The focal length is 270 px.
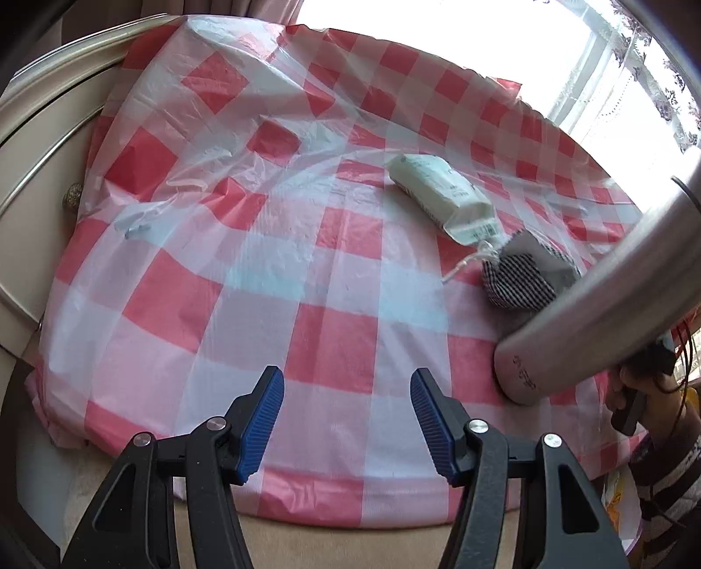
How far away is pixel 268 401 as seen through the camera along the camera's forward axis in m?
0.09

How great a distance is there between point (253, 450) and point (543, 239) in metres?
0.44

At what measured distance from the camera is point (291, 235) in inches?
8.46

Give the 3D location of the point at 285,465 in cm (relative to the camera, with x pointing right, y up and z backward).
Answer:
(-3.3, -9.0, -12.6)

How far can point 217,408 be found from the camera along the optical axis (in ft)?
0.44

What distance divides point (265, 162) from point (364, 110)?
0.23m

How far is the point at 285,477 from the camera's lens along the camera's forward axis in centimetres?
12.2

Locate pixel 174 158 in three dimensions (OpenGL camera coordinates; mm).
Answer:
(-155, 130, -182)

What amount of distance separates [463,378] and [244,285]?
0.17m

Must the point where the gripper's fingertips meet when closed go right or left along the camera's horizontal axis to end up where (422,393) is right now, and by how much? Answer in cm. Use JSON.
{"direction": "right", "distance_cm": 3.0}

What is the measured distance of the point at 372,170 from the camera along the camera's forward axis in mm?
301

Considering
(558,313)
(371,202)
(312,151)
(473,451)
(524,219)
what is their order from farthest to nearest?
(524,219) → (312,151) → (371,202) → (558,313) → (473,451)

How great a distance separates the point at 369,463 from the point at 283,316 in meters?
0.11

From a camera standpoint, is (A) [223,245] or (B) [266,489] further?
(A) [223,245]

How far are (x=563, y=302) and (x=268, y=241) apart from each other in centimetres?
21.8

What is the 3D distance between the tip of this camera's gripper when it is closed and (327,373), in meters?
0.03

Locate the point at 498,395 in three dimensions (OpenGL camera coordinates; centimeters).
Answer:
(11.6, -7.2, -17.4)

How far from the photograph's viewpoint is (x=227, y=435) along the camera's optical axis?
0.07 m

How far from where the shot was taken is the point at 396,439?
14.6cm

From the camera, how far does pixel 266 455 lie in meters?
0.13

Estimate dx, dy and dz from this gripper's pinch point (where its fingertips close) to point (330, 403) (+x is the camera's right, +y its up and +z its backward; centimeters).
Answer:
(-0.9, -2.5, -2.1)

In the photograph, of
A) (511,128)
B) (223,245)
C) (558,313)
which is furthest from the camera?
(511,128)

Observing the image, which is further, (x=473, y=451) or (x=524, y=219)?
(x=524, y=219)

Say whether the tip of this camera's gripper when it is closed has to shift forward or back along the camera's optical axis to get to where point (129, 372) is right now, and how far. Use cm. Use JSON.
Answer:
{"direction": "back", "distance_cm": 1.9}

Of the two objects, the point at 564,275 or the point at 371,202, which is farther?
the point at 371,202

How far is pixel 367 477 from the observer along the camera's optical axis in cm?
13.0

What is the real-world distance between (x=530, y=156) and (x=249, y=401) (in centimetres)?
62.4
